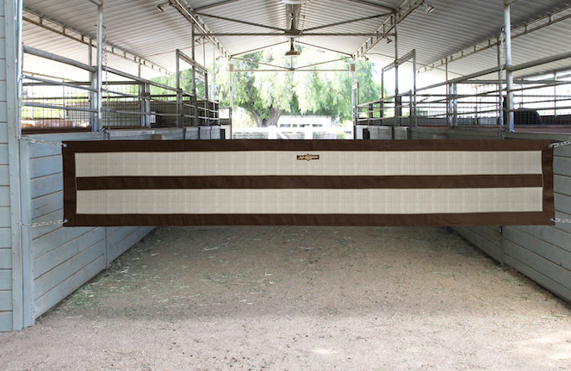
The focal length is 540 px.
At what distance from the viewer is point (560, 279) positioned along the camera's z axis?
4.20 metres

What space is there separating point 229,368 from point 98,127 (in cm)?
301

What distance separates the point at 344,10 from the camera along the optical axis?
44.8ft

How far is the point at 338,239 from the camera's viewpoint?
6636mm

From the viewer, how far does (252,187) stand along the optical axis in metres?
3.85

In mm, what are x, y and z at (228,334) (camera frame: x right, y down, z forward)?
(-385, 1012, 3713)

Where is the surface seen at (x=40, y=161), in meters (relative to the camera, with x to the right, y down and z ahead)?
(-1.82, -0.18, 4.12)

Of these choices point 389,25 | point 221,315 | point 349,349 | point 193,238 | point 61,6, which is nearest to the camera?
point 349,349

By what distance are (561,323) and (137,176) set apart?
316 centimetres

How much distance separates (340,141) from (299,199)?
1.63 ft

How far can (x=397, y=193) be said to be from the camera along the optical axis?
3799 millimetres

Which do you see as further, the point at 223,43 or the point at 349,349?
the point at 223,43

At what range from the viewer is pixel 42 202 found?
13.5 feet

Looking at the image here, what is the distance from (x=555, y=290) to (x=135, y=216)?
3.31 metres

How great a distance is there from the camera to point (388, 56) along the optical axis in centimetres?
1789

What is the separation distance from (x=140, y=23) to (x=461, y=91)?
14.6 meters

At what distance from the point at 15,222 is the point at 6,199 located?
0.55 feet

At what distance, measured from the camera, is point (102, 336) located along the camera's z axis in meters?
3.71

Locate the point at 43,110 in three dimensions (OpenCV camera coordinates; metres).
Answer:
(-6.62, -2.05, 15.17)

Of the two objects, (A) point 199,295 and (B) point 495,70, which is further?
(B) point 495,70

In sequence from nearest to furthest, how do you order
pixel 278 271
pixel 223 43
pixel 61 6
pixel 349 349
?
pixel 349 349, pixel 278 271, pixel 61 6, pixel 223 43

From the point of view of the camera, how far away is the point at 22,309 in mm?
3832

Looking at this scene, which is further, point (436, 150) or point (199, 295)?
point (199, 295)
